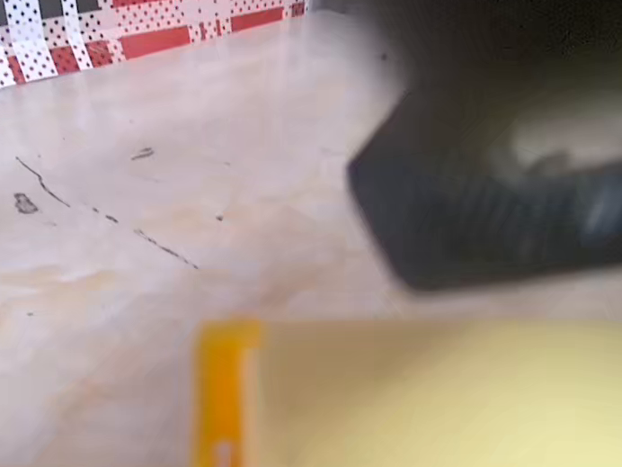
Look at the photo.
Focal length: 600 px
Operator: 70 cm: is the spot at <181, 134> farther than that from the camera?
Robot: no
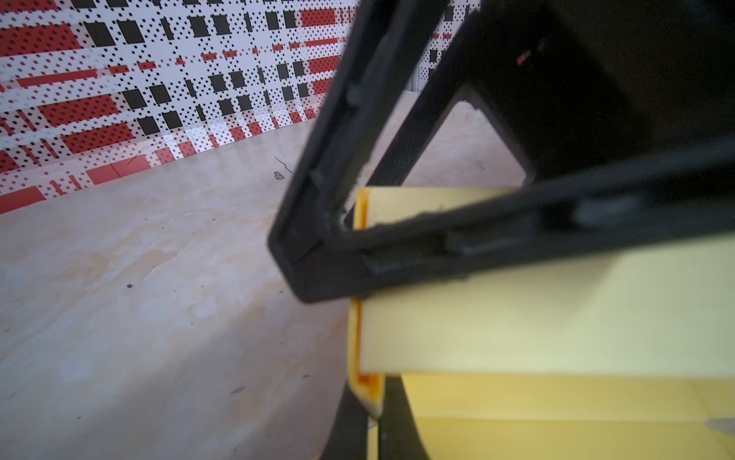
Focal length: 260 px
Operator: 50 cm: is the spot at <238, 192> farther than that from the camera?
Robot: no
